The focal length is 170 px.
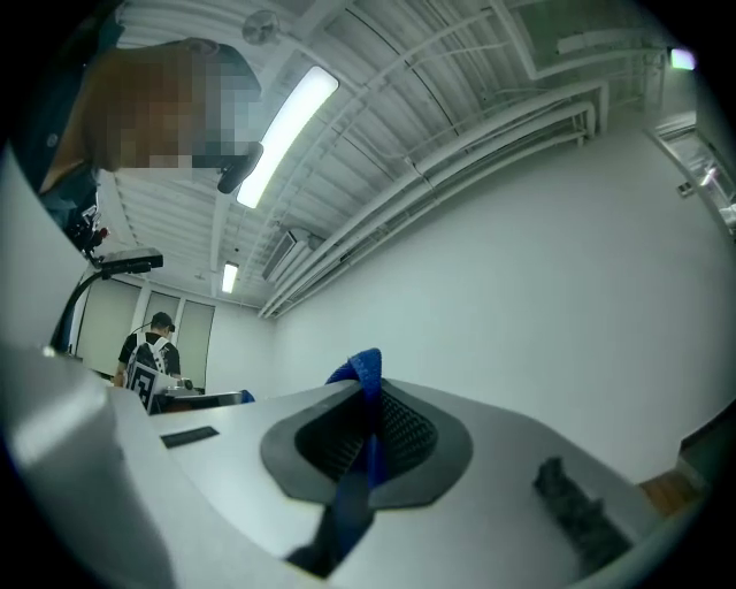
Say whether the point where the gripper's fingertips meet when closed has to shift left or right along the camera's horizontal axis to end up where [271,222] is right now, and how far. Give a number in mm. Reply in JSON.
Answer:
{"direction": "left", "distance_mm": 1218}

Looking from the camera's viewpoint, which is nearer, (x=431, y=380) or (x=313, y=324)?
(x=431, y=380)

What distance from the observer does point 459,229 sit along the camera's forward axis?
1320mm

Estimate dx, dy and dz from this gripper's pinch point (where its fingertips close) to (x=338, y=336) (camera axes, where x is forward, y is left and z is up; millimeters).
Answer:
(2077, 406, -482)

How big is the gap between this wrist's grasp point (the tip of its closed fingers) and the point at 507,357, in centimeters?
121.5

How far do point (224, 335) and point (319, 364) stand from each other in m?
2.962

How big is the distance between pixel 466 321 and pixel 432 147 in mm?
1494

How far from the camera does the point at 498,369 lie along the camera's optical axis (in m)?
0.905

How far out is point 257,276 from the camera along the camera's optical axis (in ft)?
9.967

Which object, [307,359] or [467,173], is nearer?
[467,173]

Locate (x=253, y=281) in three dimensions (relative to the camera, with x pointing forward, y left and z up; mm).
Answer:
(3187, 2431, 293)

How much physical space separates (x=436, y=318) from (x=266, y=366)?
4.168 m

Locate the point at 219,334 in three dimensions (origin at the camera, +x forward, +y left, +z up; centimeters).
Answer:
(332.5, 364.8, -93.7)

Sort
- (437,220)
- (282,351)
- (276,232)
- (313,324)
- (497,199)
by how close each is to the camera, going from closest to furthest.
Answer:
1. (497,199)
2. (437,220)
3. (276,232)
4. (313,324)
5. (282,351)

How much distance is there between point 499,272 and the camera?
103.2 cm

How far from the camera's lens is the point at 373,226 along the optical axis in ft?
5.271

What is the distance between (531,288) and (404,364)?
3.697ft

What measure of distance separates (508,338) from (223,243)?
343.9cm

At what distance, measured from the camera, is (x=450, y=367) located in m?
1.144

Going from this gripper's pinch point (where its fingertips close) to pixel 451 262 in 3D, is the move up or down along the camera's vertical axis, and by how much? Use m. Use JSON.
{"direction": "up", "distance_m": 0.318}

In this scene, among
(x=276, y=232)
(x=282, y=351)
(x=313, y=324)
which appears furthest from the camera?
(x=282, y=351)

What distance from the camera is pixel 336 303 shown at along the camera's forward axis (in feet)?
7.905

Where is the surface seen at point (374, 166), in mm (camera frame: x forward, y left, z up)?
(1388, -35, 1202)

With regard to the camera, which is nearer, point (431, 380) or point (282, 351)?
point (431, 380)

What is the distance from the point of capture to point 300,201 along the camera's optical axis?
168.0 cm

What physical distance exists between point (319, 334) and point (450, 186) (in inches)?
97.24

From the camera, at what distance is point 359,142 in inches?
45.73
